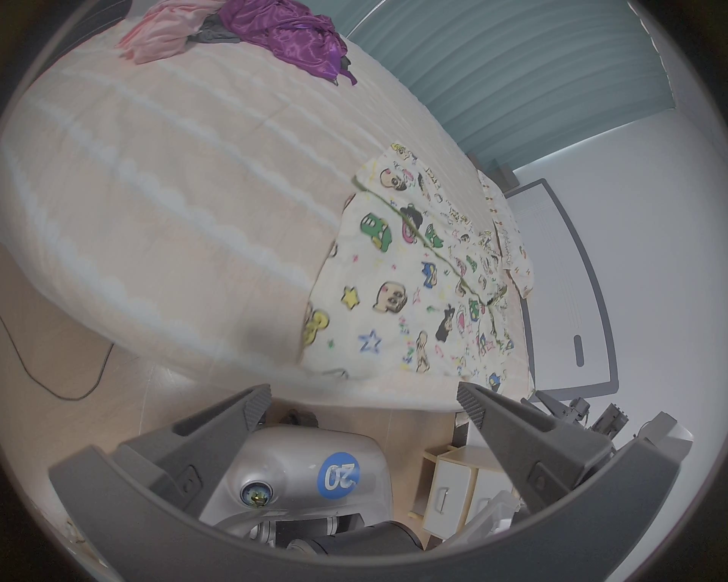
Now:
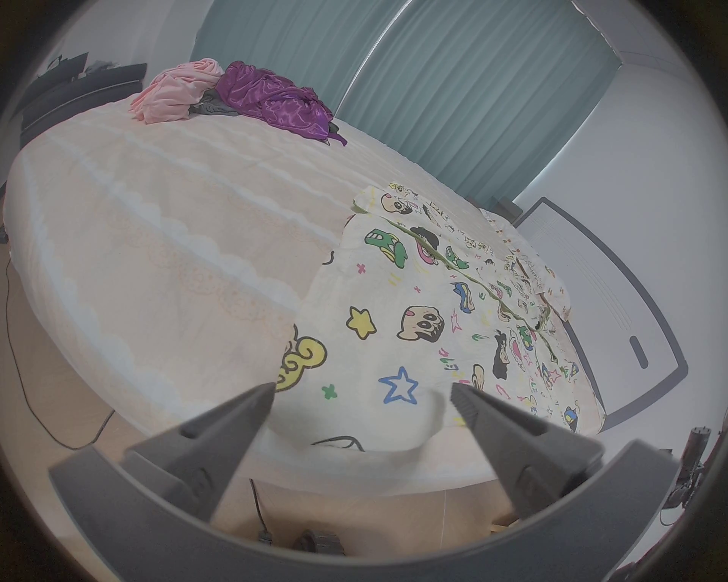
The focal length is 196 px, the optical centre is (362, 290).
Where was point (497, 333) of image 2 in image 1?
[448, 307]
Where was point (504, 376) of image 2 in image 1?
[444, 340]
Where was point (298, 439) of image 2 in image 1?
[309, 371]
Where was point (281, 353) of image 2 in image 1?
[302, 320]
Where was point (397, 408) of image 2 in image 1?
[367, 355]
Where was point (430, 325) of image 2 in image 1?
[396, 301]
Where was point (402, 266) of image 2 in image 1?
[385, 250]
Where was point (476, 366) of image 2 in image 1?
[422, 332]
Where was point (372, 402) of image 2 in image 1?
[353, 351]
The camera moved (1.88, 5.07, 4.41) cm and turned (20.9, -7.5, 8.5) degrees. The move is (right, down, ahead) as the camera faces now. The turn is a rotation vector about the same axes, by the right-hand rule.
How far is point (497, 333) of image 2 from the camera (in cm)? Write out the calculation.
Same point in image 1: (448, 307)
Lens distortion: too large to triangulate
Depth by eye ≈ 19.7 cm
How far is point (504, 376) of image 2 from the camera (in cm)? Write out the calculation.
Same point in image 1: (444, 340)
Lens distortion: too large to triangulate
Depth by eye ≈ 16.8 cm
